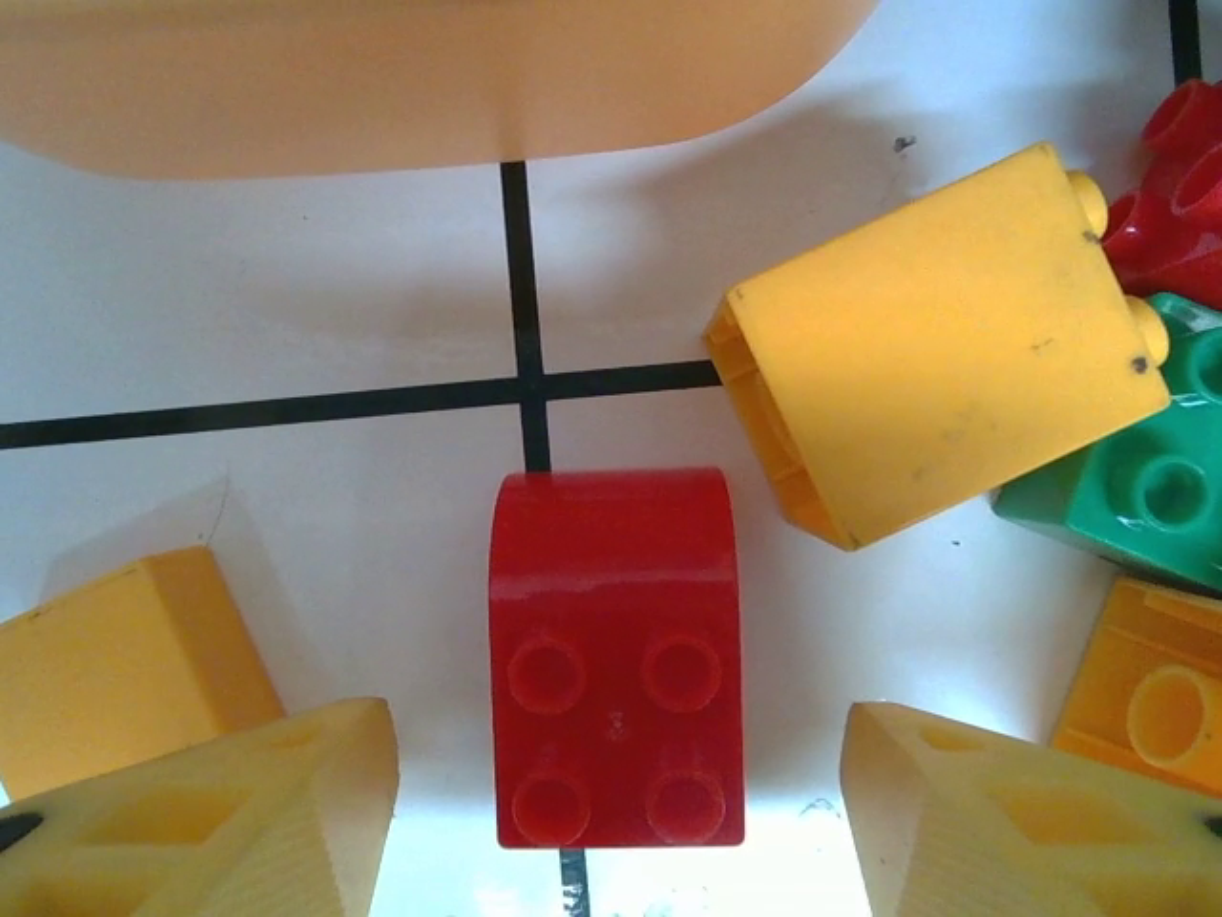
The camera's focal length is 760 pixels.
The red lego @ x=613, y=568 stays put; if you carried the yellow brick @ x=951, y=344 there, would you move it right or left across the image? left
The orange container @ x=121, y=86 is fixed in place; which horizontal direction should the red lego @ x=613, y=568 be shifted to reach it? left
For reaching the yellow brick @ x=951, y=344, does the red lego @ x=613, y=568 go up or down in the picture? up
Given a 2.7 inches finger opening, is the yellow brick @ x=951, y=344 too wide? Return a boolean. false
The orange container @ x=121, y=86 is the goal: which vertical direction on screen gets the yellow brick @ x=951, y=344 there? up
